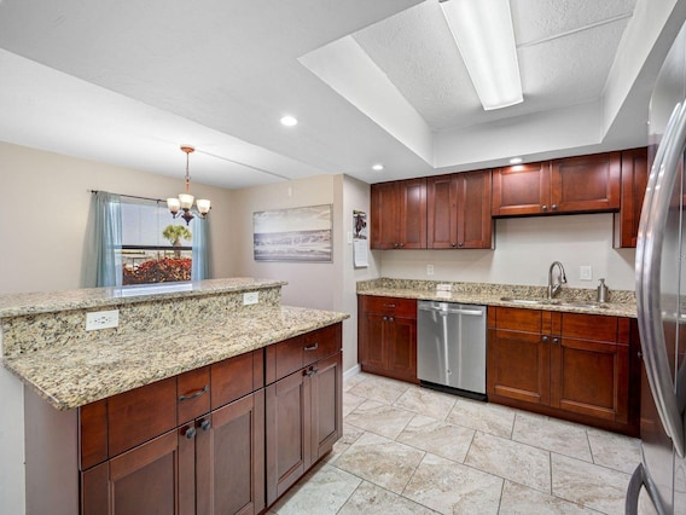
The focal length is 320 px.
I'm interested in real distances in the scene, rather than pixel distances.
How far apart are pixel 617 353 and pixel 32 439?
3450 mm

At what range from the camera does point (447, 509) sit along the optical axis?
1.72m

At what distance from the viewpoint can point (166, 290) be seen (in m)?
1.79

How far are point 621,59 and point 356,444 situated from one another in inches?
115

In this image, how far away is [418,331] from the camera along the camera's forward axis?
324 centimetres

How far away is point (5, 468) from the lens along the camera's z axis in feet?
3.98

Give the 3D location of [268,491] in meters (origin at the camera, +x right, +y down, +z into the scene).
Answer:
(-0.37, 1.17, 1.60)

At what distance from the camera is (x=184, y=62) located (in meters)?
1.42

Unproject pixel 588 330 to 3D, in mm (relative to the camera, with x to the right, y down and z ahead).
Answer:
(1898, 563, 2503)

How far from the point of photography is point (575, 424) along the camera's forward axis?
2587mm

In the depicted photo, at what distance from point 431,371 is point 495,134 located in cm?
228

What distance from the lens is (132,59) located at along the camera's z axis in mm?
1386

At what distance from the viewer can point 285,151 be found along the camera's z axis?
8.85ft

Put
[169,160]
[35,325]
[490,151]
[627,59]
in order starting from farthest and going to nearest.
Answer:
[169,160], [490,151], [627,59], [35,325]

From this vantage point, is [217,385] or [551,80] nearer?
[217,385]

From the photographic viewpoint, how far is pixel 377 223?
3856 mm

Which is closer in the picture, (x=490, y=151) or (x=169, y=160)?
(x=490, y=151)

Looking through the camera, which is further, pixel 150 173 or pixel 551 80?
pixel 150 173

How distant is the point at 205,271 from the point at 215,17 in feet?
13.0

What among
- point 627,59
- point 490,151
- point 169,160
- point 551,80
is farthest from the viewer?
point 169,160

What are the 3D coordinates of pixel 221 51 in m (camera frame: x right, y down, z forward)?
(-0.52, -0.88, 1.35)

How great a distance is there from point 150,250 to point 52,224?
40.8 inches

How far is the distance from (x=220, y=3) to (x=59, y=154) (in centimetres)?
343
